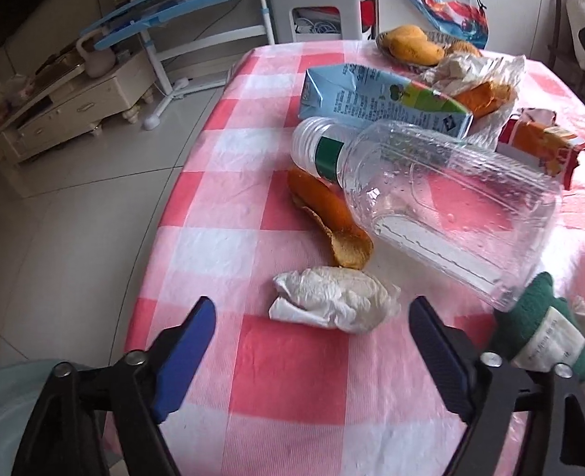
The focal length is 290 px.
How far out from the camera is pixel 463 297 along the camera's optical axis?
136mm

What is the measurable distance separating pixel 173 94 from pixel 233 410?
4.953 feet

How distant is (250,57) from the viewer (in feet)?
1.09

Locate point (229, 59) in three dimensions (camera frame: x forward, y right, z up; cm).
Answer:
(126.5, -34.5, 92.9)

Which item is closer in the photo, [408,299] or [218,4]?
[408,299]

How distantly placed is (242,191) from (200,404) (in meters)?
0.14

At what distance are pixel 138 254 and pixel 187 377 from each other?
0.79 metres

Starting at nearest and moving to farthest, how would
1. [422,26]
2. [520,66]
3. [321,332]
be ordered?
[321,332], [520,66], [422,26]

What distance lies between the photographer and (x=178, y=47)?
104.7cm

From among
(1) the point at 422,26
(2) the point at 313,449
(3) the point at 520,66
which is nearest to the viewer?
(2) the point at 313,449

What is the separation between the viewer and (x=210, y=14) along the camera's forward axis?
40.27 inches

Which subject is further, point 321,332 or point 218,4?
point 218,4

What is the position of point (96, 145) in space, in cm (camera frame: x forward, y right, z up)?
(120.2, -106.1, 47.2)

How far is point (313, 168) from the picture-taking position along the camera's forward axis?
0.17 meters

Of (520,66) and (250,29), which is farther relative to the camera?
(250,29)

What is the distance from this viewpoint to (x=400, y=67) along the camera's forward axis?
27.8cm

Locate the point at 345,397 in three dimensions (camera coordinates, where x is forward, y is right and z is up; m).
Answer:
(0.119, 0.024, -0.077)

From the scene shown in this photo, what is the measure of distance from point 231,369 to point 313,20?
47.63 inches

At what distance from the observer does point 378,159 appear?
4.98 inches

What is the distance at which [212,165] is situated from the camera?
22.3 cm

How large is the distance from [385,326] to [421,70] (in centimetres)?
29.1

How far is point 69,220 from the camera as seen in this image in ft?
3.01

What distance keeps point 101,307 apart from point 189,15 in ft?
4.34
